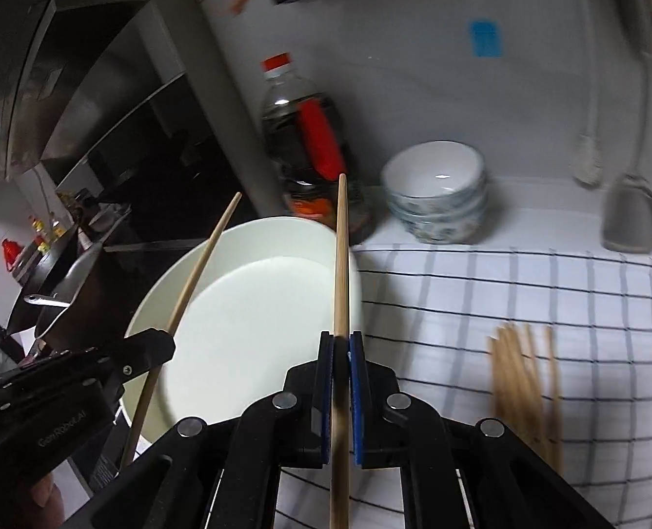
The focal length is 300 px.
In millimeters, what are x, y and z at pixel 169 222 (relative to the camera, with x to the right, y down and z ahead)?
(-329, -90, 567)

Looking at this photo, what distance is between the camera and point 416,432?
6.5cm

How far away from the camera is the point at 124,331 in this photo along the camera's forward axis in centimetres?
35.3

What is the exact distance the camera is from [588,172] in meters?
0.257

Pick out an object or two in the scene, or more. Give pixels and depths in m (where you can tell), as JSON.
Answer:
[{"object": "checked cloth", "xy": [582, 331], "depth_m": 0.206}, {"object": "dark sauce bottle", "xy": [306, 146], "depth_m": 0.325}, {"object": "metal spatula", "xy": [630, 215]}]

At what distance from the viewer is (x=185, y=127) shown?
0.366m

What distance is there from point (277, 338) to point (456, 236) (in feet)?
0.728

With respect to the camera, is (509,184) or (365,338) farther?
(509,184)

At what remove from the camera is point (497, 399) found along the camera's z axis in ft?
0.666

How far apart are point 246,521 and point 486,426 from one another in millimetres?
62

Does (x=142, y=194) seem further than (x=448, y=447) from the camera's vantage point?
Yes

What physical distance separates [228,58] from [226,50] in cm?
1.4

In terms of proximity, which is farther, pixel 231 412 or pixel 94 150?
pixel 94 150

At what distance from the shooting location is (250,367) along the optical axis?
11.26 inches

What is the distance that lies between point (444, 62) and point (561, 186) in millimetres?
223

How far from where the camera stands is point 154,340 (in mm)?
144

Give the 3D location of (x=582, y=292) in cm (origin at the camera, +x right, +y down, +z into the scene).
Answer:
(26.2, 2.6, 22.4)

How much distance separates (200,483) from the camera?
0.169 ft
